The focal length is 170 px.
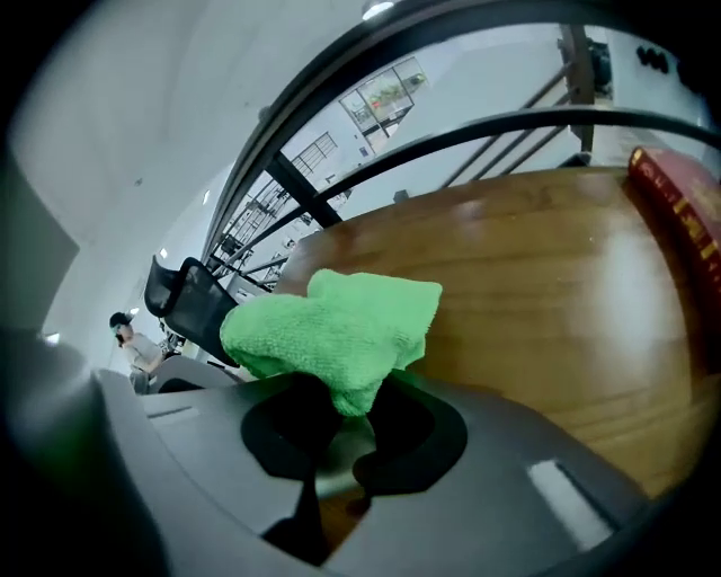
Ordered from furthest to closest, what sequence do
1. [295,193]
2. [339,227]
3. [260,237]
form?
[260,237]
[295,193]
[339,227]

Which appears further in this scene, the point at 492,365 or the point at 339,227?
the point at 339,227

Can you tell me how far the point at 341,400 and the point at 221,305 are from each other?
73.9cm

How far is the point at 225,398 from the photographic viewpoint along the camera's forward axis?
0.149ft

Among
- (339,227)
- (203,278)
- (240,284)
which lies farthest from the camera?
(240,284)

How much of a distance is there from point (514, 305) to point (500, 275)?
3.3 centimetres

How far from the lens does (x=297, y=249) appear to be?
18.13 inches

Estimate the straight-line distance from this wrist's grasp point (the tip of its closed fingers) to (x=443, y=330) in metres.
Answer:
0.092

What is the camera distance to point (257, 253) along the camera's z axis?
3.983m

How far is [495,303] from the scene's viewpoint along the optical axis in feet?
0.424

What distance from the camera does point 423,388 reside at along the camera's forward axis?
6.6 cm

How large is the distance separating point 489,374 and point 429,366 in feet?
0.165

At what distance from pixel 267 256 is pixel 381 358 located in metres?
4.695

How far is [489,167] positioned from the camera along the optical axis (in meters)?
1.145

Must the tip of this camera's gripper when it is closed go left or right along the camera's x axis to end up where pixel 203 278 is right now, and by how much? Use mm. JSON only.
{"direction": "left", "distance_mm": 608}

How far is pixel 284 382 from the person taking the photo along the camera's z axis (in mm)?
65

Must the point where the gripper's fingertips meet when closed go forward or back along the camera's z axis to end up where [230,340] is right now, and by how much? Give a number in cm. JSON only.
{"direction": "back", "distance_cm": 4.8}

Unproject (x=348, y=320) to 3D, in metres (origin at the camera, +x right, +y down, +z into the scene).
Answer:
(-0.006, 0.017, 0.073)

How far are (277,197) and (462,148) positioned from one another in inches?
180.79

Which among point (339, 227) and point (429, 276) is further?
point (339, 227)

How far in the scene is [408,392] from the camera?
0.215 ft

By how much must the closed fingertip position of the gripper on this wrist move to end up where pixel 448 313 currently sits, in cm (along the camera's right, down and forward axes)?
(9.0, -2.3, 4.5)

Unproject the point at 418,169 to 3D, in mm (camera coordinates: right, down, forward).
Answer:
(570, -1137, 1493)

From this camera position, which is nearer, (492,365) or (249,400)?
(249,400)

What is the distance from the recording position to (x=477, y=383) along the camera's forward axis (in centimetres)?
10.7

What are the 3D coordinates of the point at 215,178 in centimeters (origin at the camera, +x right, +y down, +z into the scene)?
(-381.8, -271.1, 322.1)
